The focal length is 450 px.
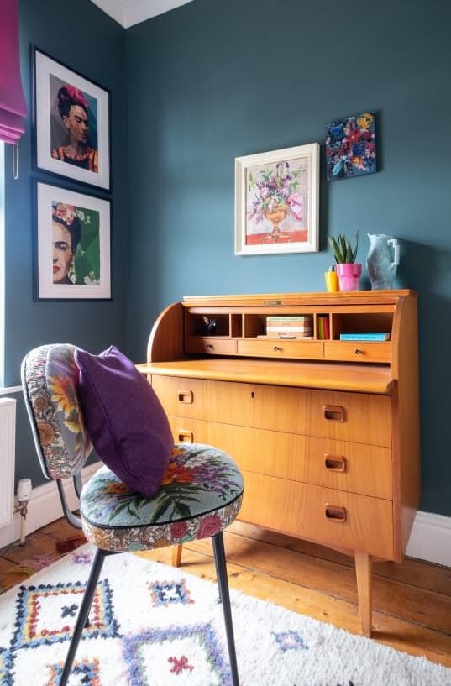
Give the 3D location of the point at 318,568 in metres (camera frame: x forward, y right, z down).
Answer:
(1.75, 0.36, 0.88)

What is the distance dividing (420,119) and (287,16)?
844 mm

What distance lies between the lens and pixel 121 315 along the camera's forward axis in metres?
2.60

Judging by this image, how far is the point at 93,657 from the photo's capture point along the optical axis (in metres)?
1.29

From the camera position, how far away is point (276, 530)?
1594 millimetres

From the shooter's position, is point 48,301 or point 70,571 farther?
point 48,301

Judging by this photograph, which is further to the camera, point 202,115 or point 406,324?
point 202,115

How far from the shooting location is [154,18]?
2.47 meters

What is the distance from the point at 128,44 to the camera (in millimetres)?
2568

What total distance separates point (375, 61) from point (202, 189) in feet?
3.14

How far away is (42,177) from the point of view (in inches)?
81.7

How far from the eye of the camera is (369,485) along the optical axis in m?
1.41

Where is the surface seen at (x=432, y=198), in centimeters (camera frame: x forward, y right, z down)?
(178, 82, -57)

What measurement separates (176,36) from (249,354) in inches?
70.4

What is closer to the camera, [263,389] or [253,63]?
[263,389]

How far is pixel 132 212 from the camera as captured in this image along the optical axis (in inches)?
102

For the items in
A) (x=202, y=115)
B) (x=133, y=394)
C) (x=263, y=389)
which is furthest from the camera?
(x=202, y=115)

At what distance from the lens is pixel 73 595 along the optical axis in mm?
1575

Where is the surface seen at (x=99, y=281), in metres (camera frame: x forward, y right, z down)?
(2.42, -0.68, -0.33)

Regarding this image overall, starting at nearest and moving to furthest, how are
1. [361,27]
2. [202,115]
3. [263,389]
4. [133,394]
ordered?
[133,394]
[263,389]
[361,27]
[202,115]

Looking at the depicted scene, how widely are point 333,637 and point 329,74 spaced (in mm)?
2181

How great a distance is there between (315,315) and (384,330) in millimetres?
299

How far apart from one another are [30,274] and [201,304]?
79 centimetres
